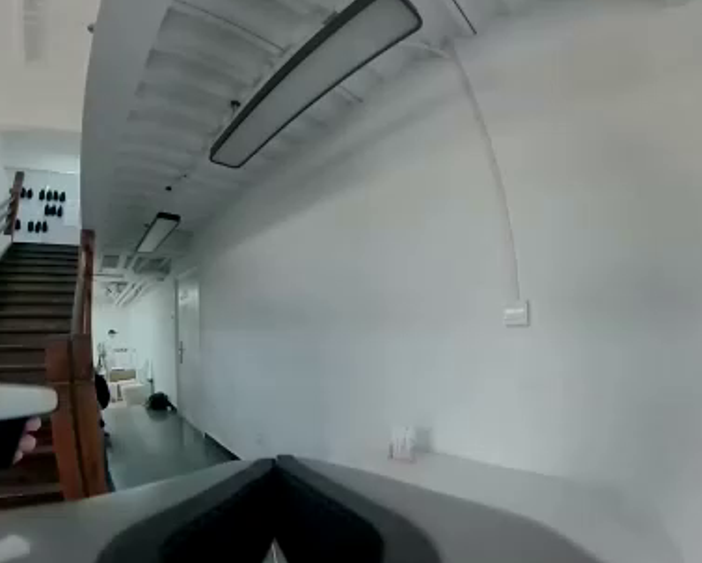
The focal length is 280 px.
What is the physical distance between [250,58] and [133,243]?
3108 millimetres

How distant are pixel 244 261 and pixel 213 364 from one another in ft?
4.015

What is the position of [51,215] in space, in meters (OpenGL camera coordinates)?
(-6.380, 1.780, -3.953)

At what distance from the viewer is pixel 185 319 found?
3.298 meters

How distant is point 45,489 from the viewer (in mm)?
687

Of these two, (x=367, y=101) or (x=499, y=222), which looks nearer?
(x=499, y=222)

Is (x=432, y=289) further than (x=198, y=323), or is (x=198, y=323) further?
(x=198, y=323)

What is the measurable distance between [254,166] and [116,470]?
299.0cm

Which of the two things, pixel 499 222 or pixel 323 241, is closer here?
pixel 499 222

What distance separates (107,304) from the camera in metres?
4.088

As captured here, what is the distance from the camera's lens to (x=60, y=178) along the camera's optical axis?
418.9 cm

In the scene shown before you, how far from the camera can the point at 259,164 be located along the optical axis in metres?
2.121

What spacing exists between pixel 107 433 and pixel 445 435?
3708mm

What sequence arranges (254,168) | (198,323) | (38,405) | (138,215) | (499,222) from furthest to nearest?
(198,323) → (138,215) → (254,168) → (499,222) → (38,405)

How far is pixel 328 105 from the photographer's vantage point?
161.5cm

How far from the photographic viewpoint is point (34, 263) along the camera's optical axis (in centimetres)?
233.6

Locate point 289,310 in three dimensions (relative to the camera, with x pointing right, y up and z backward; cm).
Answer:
(-40.8, -19.2, -184.9)

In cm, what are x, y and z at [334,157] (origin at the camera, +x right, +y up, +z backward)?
(-8.0, 76.3, -170.4)

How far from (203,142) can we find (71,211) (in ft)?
18.693

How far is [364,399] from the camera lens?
1.393 metres

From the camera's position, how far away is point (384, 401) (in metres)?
1.313

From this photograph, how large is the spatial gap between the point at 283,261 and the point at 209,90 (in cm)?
117.5

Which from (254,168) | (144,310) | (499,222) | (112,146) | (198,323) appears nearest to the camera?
(499,222)
